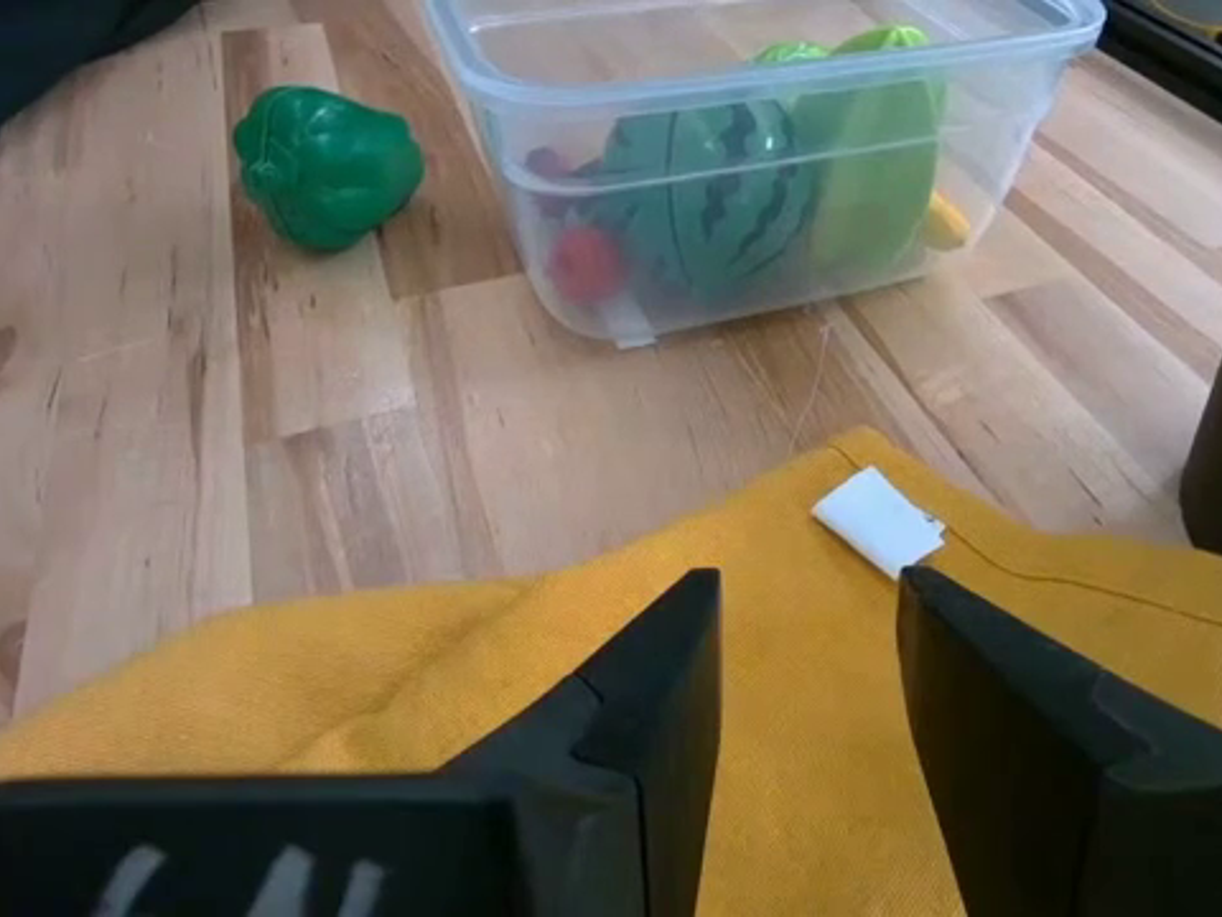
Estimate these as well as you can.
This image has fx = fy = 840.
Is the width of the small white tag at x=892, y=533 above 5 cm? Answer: no
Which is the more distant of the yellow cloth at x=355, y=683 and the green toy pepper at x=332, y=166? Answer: the green toy pepper
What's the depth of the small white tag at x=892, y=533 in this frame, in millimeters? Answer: roughly 186 mm
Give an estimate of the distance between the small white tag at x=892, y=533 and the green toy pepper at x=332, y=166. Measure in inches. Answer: roughly 7.7 in
